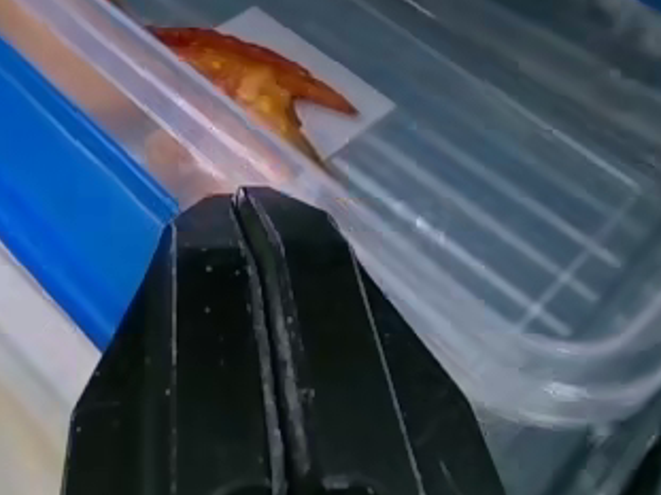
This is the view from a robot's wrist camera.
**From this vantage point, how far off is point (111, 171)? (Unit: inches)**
4.5 inches.

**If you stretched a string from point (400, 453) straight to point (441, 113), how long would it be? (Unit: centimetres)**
20.5 centimetres.

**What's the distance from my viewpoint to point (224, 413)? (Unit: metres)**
0.062 metres.

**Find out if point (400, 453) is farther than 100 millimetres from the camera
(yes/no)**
No.

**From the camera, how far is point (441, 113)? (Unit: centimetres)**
25.7 centimetres.

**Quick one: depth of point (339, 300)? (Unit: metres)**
0.072 metres.

